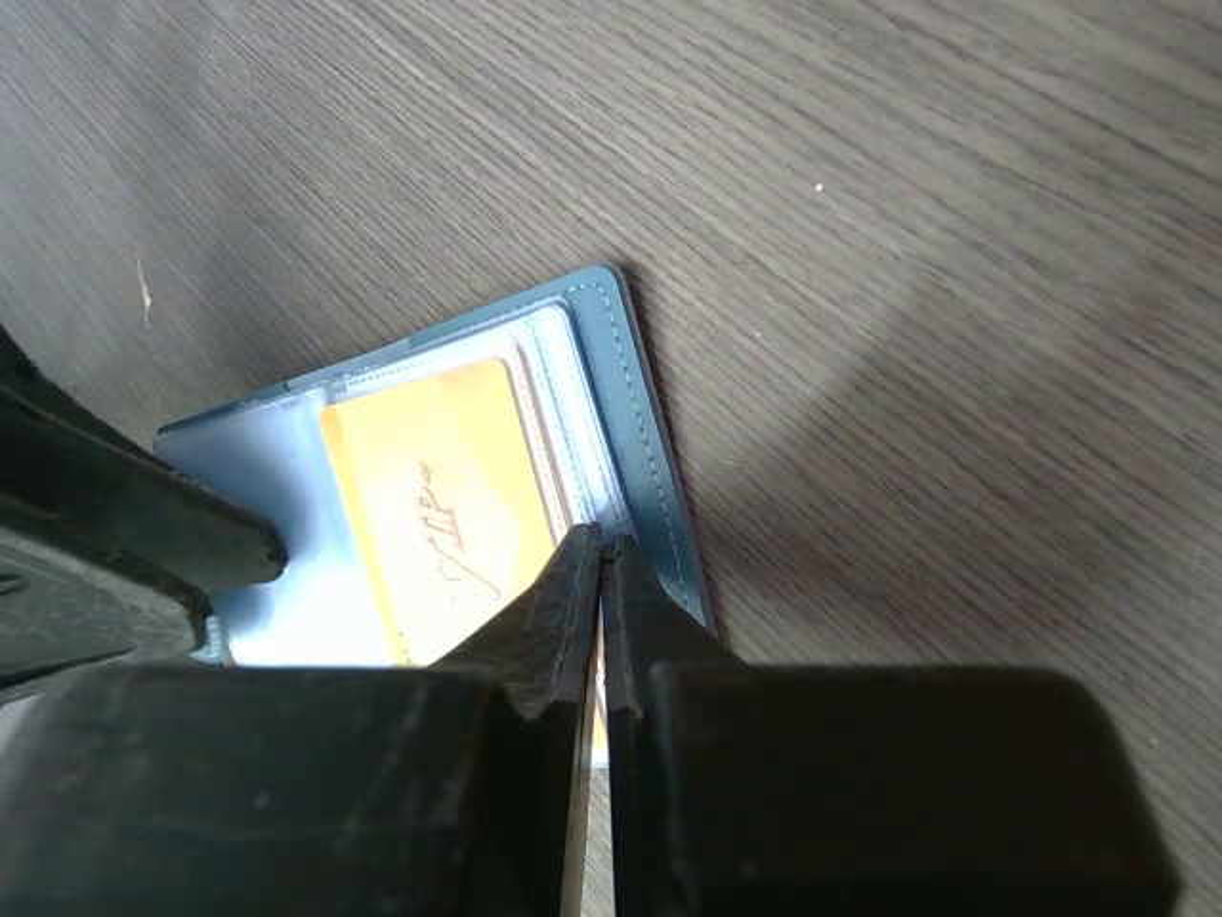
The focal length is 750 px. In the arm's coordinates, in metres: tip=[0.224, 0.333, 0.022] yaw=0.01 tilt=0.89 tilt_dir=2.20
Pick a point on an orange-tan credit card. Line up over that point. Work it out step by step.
Orange-tan credit card: pixel (430, 453)
Spot straight below the gripper: (625, 537)
Gap right in the picture ≈ -0.041 m
Gap up in the picture ≈ 0.015 m
Picture right, in the arm's axes = (cos(yaw), sin(yaw)) = (cos(0.01), sin(0.01)) = (1.000, 0.010)
Picture up, in the arm's axes = (-sin(yaw), cos(yaw)) = (-0.010, 1.000)
Move = gap right × picture right + gap up × picture up = -0.041 × (1.000, 0.010) + 0.015 × (-0.010, 1.000) = (-0.041, 0.015) m
Target = tip + move = (0.224, 0.333) + (-0.041, 0.015) = (0.183, 0.348) m
Length of the move = √((-0.041)² + 0.015²) = 0.044 m
Lined up before the move (within 0.02 m)? 0.044 ≥ 0.02, so no
